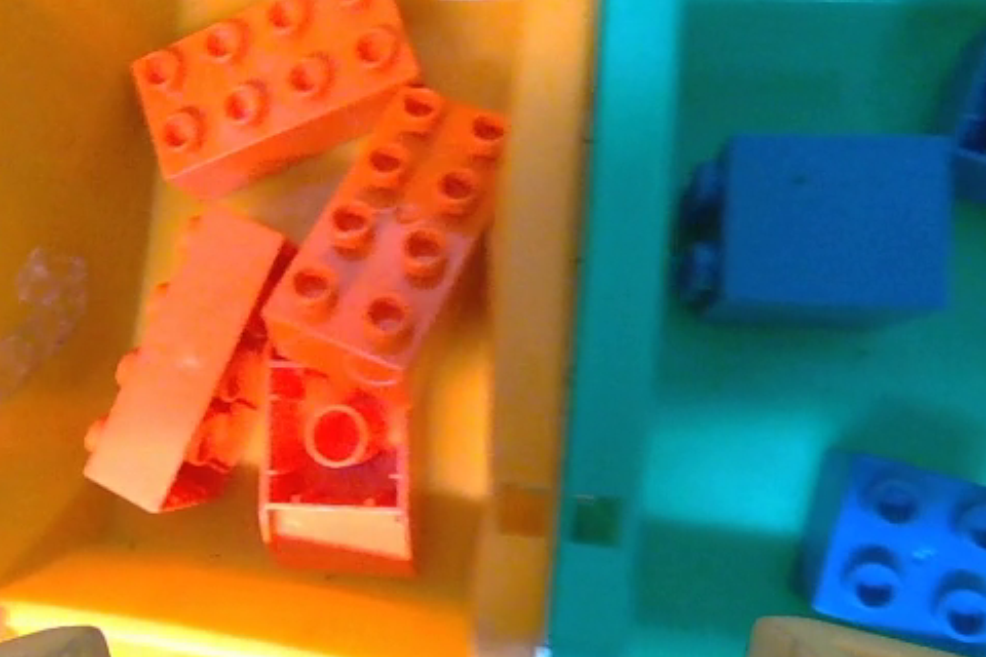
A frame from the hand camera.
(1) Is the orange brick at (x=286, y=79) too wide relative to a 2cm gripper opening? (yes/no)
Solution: yes
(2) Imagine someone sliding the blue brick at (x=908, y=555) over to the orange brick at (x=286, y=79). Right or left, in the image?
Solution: left
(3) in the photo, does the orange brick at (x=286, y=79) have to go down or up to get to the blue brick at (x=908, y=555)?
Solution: down
